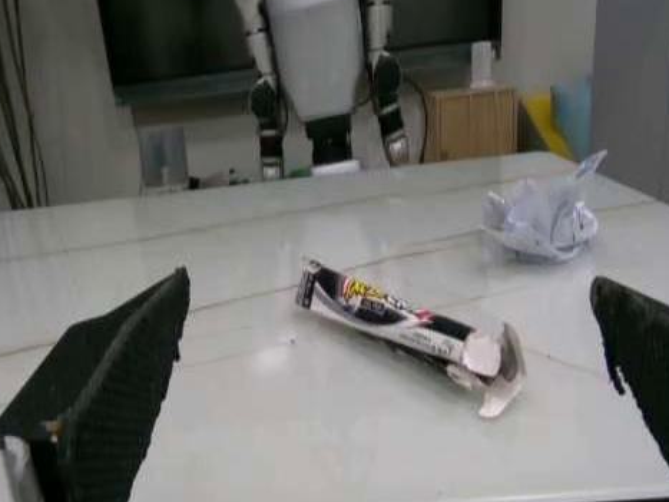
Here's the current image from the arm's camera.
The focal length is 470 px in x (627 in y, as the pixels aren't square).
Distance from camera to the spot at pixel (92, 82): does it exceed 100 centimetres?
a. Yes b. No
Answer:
a.
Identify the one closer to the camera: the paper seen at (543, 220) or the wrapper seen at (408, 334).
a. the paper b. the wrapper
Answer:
b.
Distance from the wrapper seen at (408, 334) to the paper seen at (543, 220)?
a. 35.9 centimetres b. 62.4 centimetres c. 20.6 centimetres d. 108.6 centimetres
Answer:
c.
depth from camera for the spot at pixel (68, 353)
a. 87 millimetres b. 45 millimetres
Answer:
a.
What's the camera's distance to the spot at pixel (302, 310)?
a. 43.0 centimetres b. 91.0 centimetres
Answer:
a.
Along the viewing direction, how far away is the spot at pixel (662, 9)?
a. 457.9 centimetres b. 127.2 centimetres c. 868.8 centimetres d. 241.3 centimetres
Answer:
b.
